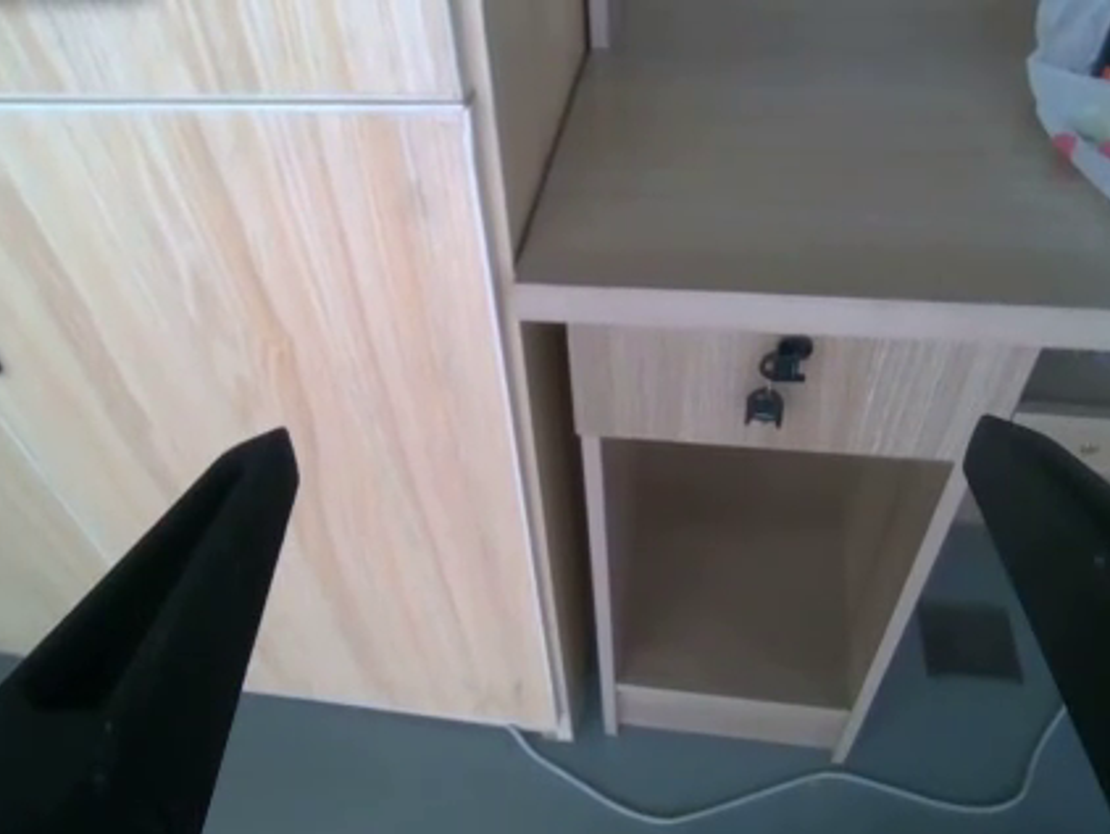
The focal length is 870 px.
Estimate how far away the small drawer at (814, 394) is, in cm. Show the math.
Actual span ≈ 27.0 cm
Edge pixels: (574, 382), (1013, 405)
Apparent span = √((1013 − 574)² + (405 − 382)²) = 440 px
Distance from the camera = focal length × actual span ÷ apparent span = 870 × 27.0 ÷ 440 = 53.4 cm
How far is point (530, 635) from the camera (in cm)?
78.8
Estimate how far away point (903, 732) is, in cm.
99.0
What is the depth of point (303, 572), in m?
0.758
